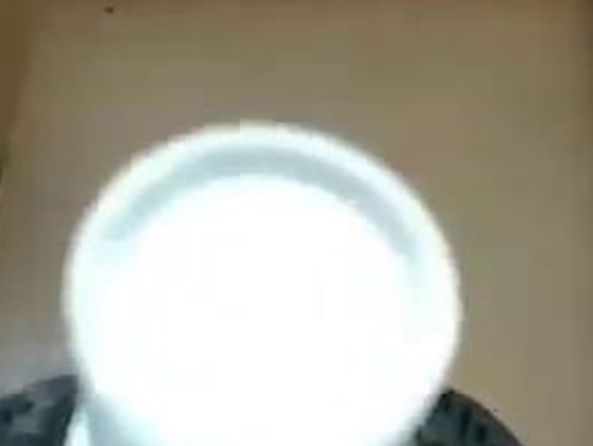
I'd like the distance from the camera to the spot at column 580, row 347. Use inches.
7.9 inches

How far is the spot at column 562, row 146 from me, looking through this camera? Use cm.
21.7 centimetres

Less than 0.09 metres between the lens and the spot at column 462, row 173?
no

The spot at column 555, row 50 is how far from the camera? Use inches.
8.9 inches

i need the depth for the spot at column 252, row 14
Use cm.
23.6 centimetres

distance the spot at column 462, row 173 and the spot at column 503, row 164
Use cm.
0.9 centimetres

